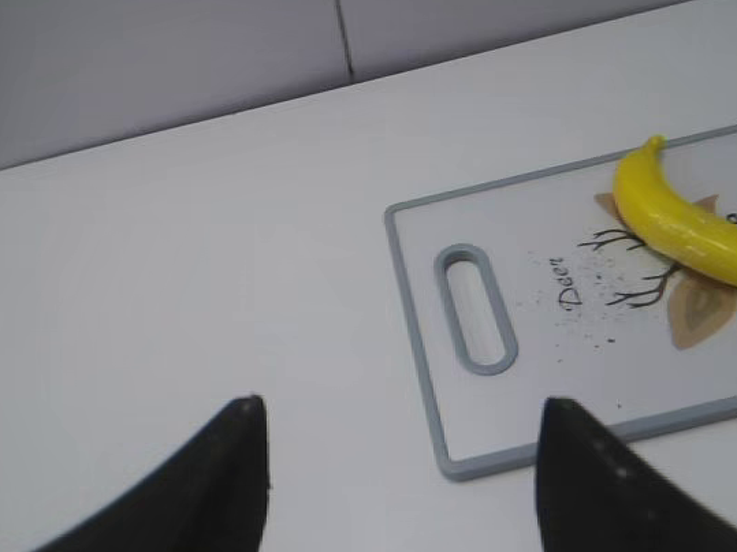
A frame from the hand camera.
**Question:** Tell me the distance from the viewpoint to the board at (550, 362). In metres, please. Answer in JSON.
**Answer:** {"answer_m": 0.43}

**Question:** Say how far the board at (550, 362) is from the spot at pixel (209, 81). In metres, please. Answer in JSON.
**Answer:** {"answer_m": 0.42}

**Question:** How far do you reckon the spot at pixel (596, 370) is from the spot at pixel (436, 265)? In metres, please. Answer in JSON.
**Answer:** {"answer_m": 0.14}

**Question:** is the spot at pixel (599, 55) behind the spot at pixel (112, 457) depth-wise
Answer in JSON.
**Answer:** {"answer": true}

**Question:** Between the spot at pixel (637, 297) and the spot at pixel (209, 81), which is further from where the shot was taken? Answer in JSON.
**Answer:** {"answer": "spot at pixel (209, 81)"}

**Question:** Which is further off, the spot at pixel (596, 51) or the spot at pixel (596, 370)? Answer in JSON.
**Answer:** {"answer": "spot at pixel (596, 51)"}

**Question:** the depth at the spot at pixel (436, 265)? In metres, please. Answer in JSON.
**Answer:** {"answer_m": 0.49}

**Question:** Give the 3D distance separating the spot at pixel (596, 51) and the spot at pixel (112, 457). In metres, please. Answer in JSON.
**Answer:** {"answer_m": 0.54}

